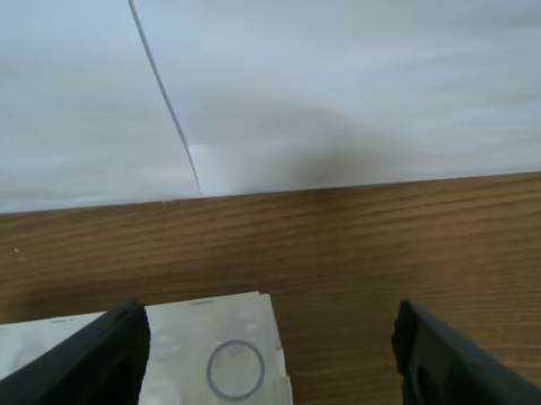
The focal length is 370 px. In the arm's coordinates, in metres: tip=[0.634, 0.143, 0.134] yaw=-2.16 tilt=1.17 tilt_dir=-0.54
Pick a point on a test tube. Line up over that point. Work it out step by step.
Test tube: at (235, 367)
Spot straight below the gripper: (283, 379)
Offset right in the picture ≈ -0.019 m
Offset up in the picture ≈ 0.003 m
Picture right, in the arm's axes = (cos(yaw), sin(yaw)) = (cos(-2.16), sin(-2.16)) = (-0.556, -0.831)
Picture up, in the arm's axes = (-sin(yaw), cos(yaw)) = (0.831, -0.556)
Move = offset right × picture right + offset up × picture up = -0.019 × (-0.556, -0.831) + 0.003 × (0.831, -0.556) = (0.013, 0.014) m
New position = tip + move = (0.634, 0.143) + (0.013, 0.014) = (0.647, 0.157) m
Distance to move = √(0.013² + 0.014²) = 0.019 m
Lined up to begin with (within 0.02 m)? 0.019 < 0.02, so yes
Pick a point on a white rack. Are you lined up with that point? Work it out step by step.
White rack: at (186, 334)
Spot straight below the gripper: (283, 379)
Offset right in the picture ≈ -0.040 m
Offset up in the picture ≈ 0.017 m
Picture right, in the arm's axes = (cos(yaw), sin(yaw)) = (cos(-2.16), sin(-2.16)) = (-0.556, -0.831)
Picture up, in the arm's axes = (-sin(yaw), cos(yaw)) = (0.831, -0.556)
Move = offset right × picture right + offset up × picture up = -0.040 × (-0.556, -0.831) + 0.017 × (0.831, -0.556) = (0.036, 0.024) m
New position = tip + move = (0.634, 0.143) + (0.036, 0.024) = (0.670, 0.167) m
Distance to move = √(0.036² + 0.024²) = 0.043 m
Lined up (within 0.02 m)? 0.043 ≥ 0.02, so no
